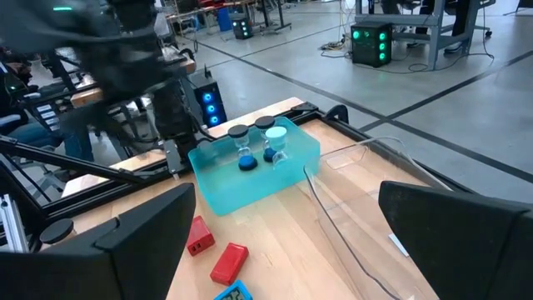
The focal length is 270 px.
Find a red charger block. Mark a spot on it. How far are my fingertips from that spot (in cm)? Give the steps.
Where the fingertips would meet: pixel (291, 194), depth ~ 10.9 cm
Red charger block: pixel (226, 269), depth ~ 40.5 cm
Forward = object depth - fingertip depth = 40.5 - 10.9 = 29.6 cm
Right of the fingertips ~ -6.8 cm
Down from the fingertips ~ 16.4 cm
Total distance = sqrt(forward**2 + right**2 + down**2) = sqrt(29.6**2 + (-6.8)**2 + 16.4**2) = 34.5 cm
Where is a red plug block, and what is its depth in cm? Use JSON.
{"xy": [201, 241], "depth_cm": 45.5}
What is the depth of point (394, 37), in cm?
333.5
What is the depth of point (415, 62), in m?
3.241
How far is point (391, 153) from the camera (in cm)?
55.8
